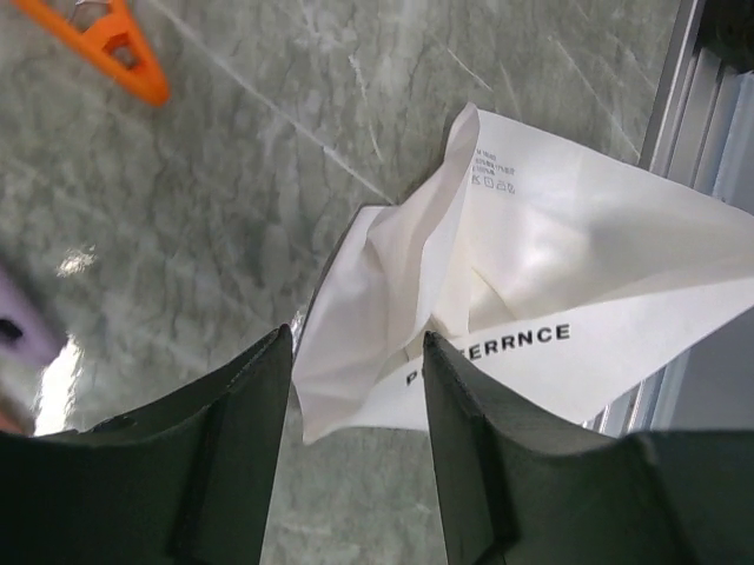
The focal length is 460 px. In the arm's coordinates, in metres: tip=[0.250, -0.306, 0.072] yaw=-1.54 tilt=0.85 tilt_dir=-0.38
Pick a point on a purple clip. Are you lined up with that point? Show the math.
Purple clip: at (27, 338)
Going straight down, the gripper lands at: (307, 310)
Error right in the picture ≈ -0.099 m
Error up in the picture ≈ -0.001 m
Picture right, in the arm's axes = (cos(yaw), sin(yaw)) = (cos(-1.54), sin(-1.54)) = (0.031, -1.000)
Picture up, in the arm's axes = (-sin(yaw), cos(yaw)) = (1.000, 0.031)
Move = error right * picture right + error up * picture up = -0.099 * (0.031, -1.000) + (-0.001) * (1.000, 0.031) = (-0.004, 0.099) m
Target = tip + move = (0.250, -0.306) + (-0.004, 0.099) = (0.246, -0.207) m
Length of the move = sqrt((-0.004)^2 + 0.099^2) = 0.099 m
Lined up (within 0.02 m)? 0.099 >= 0.02, so no
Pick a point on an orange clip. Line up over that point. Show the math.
Orange clip: at (116, 30)
Going straight down, the gripper lands at: (307, 310)
Error right in the picture ≈ -0.068 m
Error up in the picture ≈ 0.100 m
Picture right, in the arm's axes = (cos(yaw), sin(yaw)) = (cos(-1.54), sin(-1.54)) = (0.031, -1.000)
Picture up, in the arm's axes = (-sin(yaw), cos(yaw)) = (1.000, 0.031)
Move = error right * picture right + error up * picture up = -0.068 * (0.031, -1.000) + 0.100 * (1.000, 0.031) = (0.098, 0.071) m
Target = tip + move = (0.250, -0.306) + (0.098, 0.071) = (0.348, -0.235) m
Length of the move = sqrt(0.098^2 + 0.071^2) = 0.121 m
Lined up before moving (within 0.02 m)? 0.121 >= 0.02, so no
